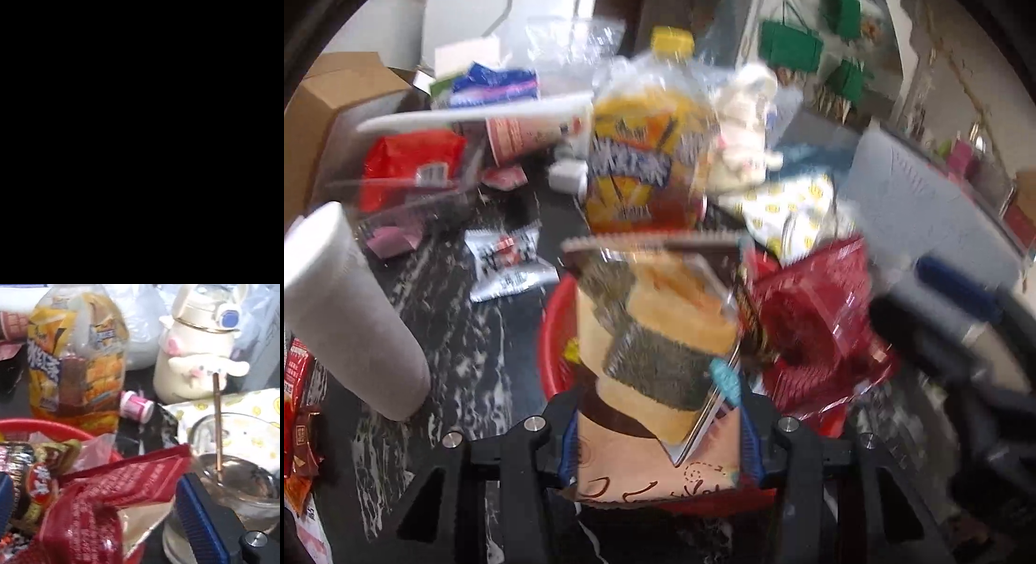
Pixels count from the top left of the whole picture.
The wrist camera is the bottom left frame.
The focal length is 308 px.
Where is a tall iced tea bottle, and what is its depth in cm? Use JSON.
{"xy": [77, 354], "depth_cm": 25.7}
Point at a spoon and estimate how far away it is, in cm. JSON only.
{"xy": [219, 429], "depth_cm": 20.6}
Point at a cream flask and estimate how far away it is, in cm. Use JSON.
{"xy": [202, 344], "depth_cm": 33.9}
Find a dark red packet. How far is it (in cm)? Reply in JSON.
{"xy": [97, 504], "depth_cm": 14.1}
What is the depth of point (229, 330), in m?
0.33
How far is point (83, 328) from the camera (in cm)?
25.0
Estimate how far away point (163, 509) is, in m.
0.16
